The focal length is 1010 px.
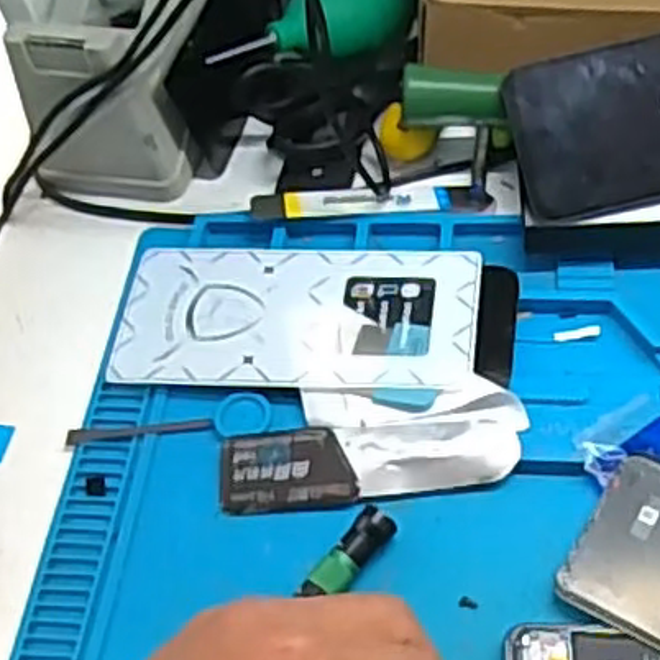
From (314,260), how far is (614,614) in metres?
0.210

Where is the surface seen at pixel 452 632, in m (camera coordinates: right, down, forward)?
(0.045, 0.112, 0.365)

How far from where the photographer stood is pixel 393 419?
41.7 centimetres

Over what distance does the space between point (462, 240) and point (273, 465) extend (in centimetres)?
14.4

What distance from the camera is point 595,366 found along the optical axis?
42.6 cm

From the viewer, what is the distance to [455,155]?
52.0 cm

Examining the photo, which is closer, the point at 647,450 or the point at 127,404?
the point at 647,450

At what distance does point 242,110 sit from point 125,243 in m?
0.096

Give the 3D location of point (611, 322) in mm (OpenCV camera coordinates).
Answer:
(125, -3, 439)

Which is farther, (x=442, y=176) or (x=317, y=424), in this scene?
(x=442, y=176)

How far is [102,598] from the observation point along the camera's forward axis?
0.394 m

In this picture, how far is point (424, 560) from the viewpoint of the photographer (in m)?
0.383

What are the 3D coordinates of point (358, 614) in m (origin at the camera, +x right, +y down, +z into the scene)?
(0.009, 0.091, 0.317)

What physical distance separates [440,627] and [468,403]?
93 millimetres

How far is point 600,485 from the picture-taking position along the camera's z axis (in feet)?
1.270

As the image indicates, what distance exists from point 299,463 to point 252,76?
226mm

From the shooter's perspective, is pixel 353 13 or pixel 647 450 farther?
pixel 353 13

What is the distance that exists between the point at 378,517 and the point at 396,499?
0.018 meters

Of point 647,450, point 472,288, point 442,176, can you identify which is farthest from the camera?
point 442,176

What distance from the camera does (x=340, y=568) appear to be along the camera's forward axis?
1.230ft

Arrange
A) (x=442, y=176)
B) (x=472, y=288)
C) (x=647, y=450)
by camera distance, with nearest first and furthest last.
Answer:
(x=647, y=450)
(x=472, y=288)
(x=442, y=176)

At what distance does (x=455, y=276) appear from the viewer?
0.450 metres

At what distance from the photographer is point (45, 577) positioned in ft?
1.324
